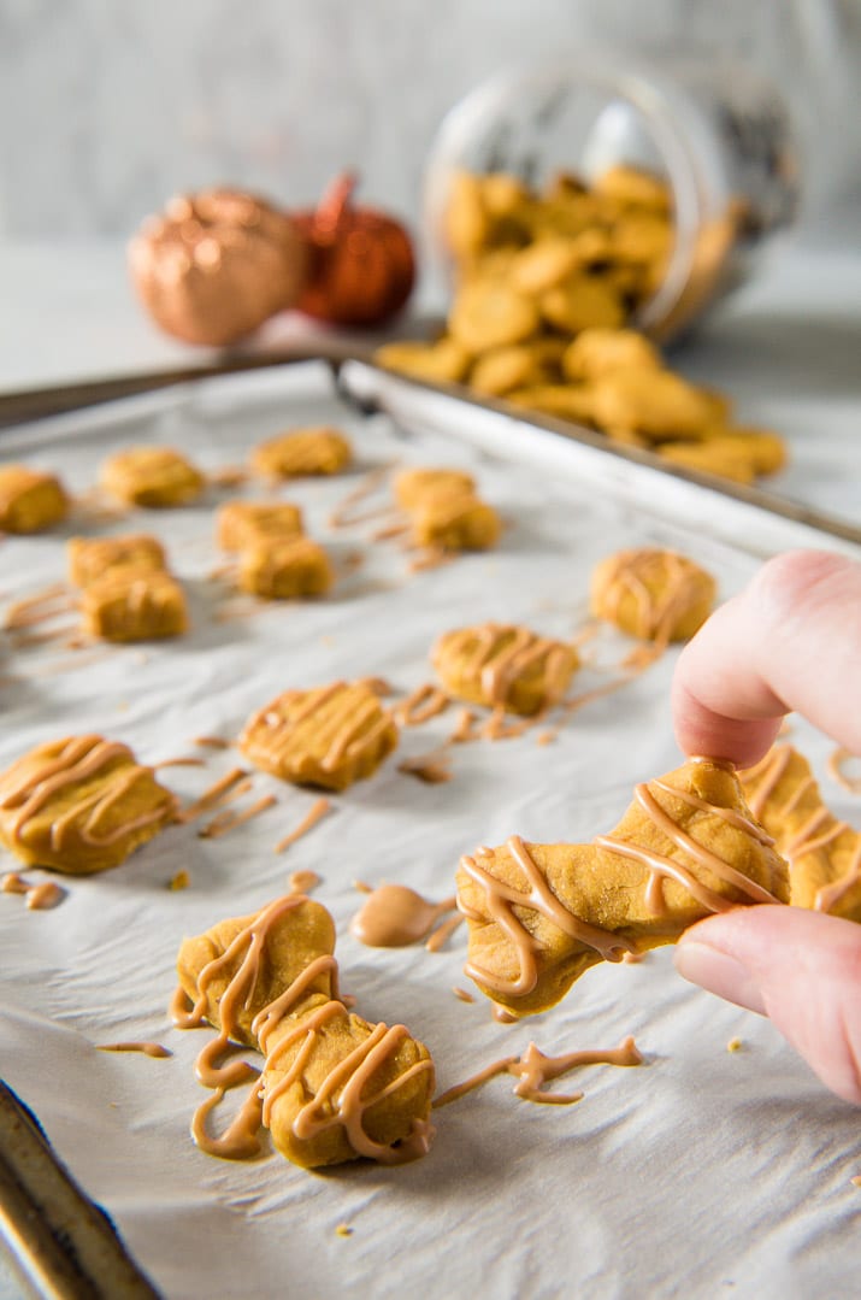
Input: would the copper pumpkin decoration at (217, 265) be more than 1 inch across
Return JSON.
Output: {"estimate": true}
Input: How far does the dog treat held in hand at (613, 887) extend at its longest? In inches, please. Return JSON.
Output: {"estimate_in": 2.3}
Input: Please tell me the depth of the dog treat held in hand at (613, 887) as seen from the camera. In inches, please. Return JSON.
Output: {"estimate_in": 14.7}
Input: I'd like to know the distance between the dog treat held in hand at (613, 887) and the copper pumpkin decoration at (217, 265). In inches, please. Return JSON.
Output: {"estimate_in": 15.7}
